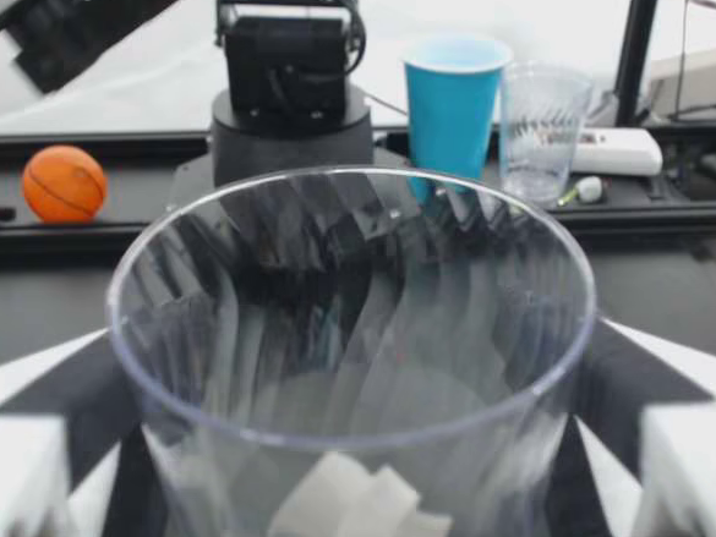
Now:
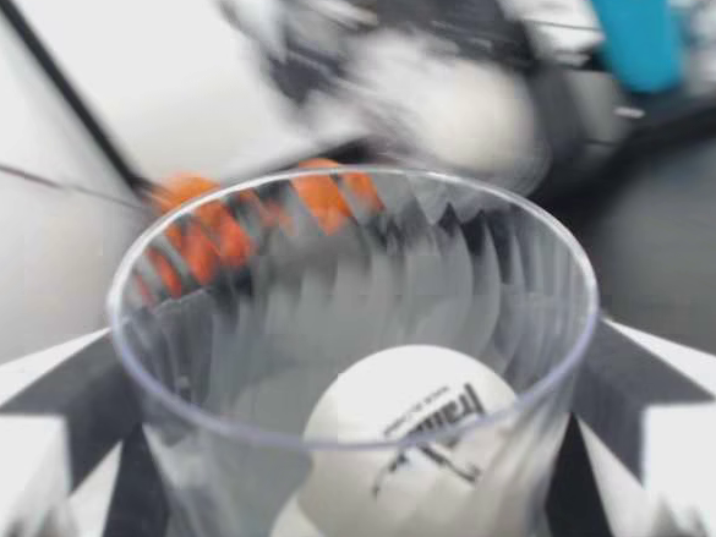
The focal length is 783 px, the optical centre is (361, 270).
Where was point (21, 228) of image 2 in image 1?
out of view
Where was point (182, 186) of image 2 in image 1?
out of view
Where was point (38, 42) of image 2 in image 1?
out of view
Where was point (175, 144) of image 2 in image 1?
out of view
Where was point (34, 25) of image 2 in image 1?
out of view
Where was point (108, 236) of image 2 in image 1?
out of view
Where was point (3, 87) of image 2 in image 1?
out of view
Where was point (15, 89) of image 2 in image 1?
out of view
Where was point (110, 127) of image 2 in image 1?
out of view
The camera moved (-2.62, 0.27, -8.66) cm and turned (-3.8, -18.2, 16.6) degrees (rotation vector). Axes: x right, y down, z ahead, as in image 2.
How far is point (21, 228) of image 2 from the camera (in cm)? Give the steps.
In image 1: out of view, so can't triangulate
Estimated depth ≈ 75.1 cm
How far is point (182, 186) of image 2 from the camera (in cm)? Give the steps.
In image 1: out of view, so can't triangulate
Estimated depth ≈ 83.1 cm
